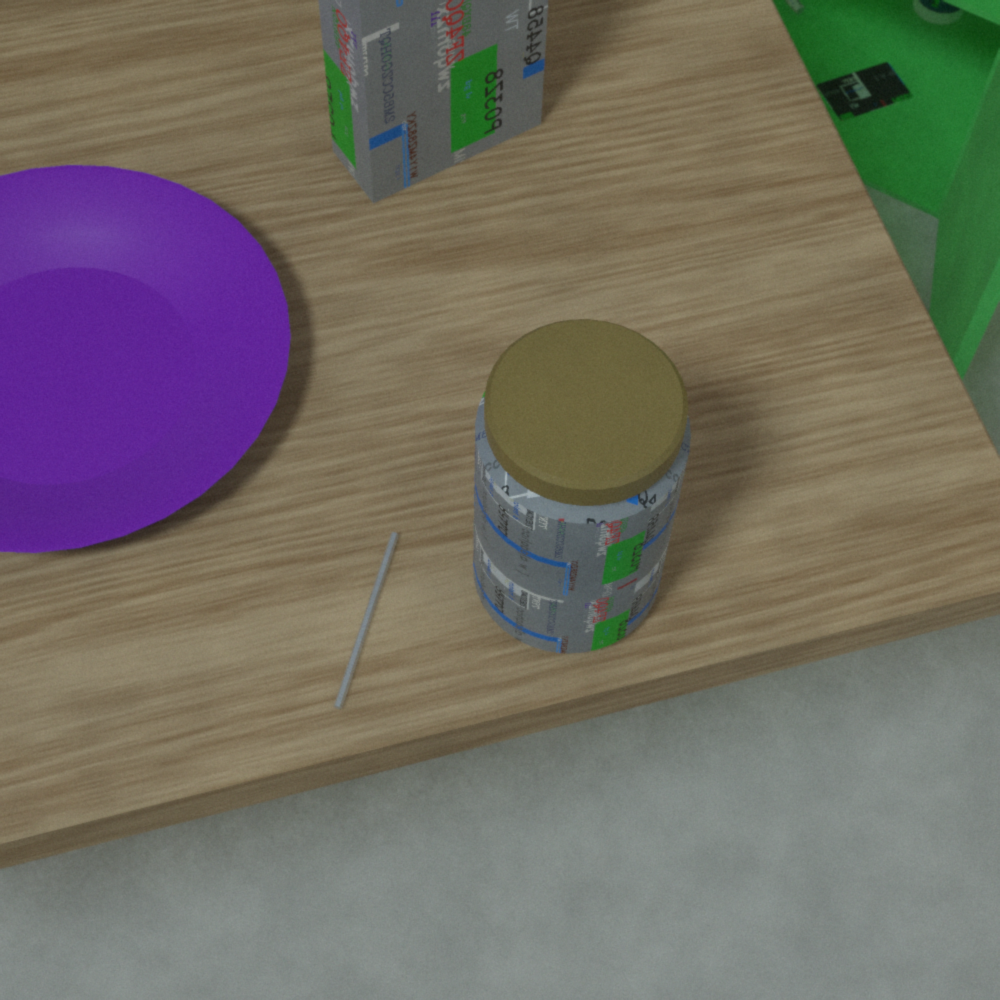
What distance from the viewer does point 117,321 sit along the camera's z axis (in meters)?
0.751

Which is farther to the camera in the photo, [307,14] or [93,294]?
[307,14]

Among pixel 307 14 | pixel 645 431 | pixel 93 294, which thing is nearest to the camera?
pixel 645 431

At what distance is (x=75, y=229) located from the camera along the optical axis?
2.520 feet

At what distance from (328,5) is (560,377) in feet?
0.767

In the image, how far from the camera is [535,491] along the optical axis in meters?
0.576

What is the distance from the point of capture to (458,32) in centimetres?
73.2

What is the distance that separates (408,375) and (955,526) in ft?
0.806

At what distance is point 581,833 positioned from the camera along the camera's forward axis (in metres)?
1.330

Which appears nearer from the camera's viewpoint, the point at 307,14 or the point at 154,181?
the point at 154,181

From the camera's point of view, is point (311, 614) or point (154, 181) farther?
point (154, 181)

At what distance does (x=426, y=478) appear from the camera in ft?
2.357

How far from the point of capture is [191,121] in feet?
2.679

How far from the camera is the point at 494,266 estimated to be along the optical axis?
0.776 m

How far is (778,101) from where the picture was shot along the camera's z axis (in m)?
0.831

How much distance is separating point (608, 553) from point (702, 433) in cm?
14.9

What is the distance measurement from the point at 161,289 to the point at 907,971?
0.834 metres

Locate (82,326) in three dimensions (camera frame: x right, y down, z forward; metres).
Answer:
(-0.187, -0.078, 0.749)

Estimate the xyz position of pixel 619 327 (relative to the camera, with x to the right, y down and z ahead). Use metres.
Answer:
(0.043, -0.061, 0.597)

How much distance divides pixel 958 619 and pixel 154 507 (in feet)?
1.120

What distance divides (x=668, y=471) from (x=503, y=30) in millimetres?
264

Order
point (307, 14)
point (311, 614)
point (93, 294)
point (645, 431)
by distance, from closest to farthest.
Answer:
point (645, 431) < point (311, 614) < point (93, 294) < point (307, 14)

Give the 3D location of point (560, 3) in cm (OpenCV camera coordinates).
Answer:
(3.1, -25.5, 86.2)
